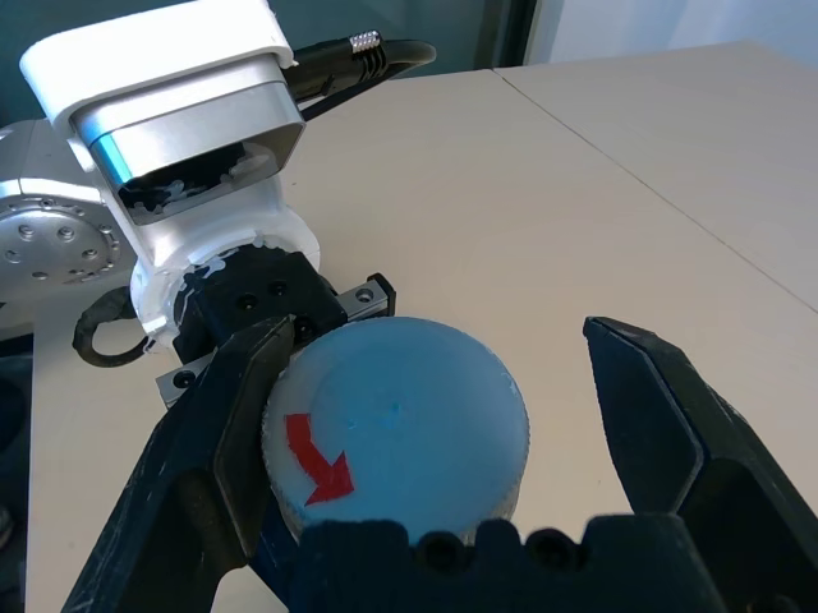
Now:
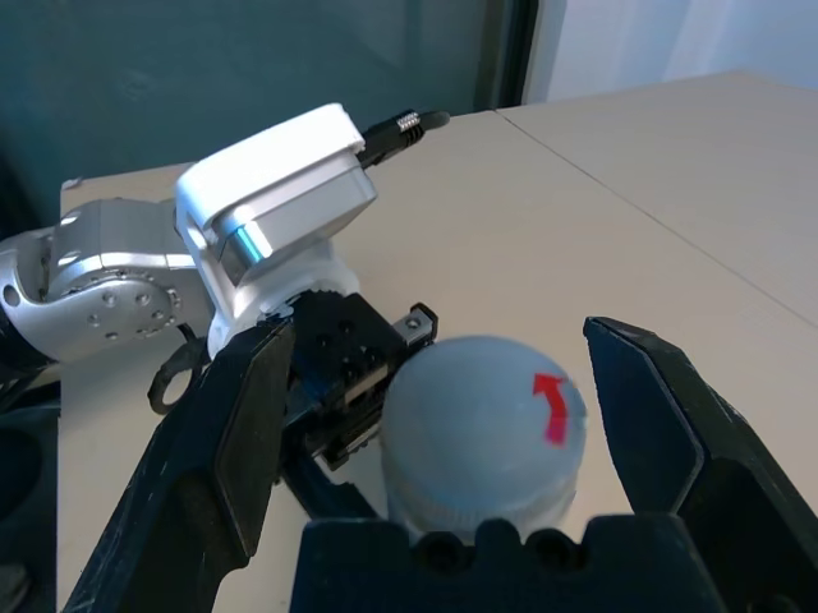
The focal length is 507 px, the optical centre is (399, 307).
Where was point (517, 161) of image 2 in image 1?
[511, 123]
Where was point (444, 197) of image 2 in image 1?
[433, 156]
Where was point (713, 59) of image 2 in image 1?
[723, 27]
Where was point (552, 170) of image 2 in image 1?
[547, 134]
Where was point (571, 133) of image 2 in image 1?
[570, 97]
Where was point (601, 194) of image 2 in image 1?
[595, 161]
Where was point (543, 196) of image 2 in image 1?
[536, 160]
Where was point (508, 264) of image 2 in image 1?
[493, 228]
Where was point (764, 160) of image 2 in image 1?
[765, 134]
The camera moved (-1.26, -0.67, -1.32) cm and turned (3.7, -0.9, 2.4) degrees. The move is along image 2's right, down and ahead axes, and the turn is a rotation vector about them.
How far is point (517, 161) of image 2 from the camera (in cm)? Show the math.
Same point in image 1: (511, 123)
Lens distortion: small
Without the rotation = (511, 123) rotated by (-3.7, 0.9, -2.4) degrees = (510, 154)
Disparity in x = 510 − 517 = -7 px, too small to triangulate
Depth by eye ≈ 72.4 cm
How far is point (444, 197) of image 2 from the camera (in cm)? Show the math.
Same point in image 1: (433, 156)
Lens distortion: small
Without the rotation = (433, 156) rotated by (-3.7, 0.9, -2.4) degrees = (435, 189)
Disparity in x = 435 − 444 = -9 px, too small to triangulate
Depth by eye ≈ 64.1 cm
